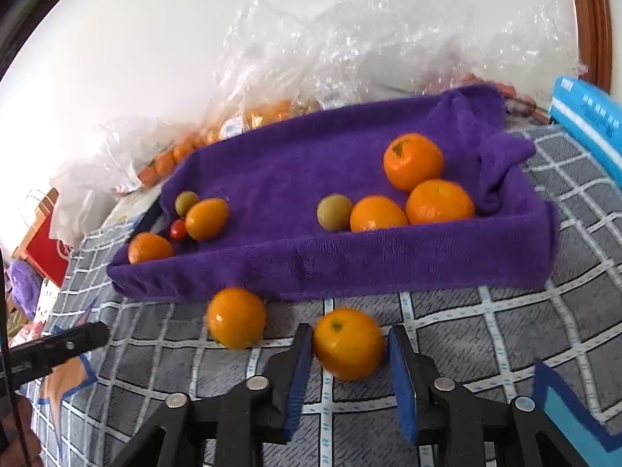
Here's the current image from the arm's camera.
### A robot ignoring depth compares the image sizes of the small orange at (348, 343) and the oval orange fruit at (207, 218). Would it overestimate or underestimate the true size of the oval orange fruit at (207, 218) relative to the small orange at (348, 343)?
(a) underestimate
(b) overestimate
(a) underestimate

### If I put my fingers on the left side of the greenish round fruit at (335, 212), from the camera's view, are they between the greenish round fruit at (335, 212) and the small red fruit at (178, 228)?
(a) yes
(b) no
(a) yes

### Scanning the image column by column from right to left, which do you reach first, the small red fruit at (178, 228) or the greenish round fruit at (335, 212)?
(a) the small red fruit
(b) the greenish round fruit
(b) the greenish round fruit

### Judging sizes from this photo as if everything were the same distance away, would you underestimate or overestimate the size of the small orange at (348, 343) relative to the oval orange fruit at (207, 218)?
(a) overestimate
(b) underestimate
(a) overestimate

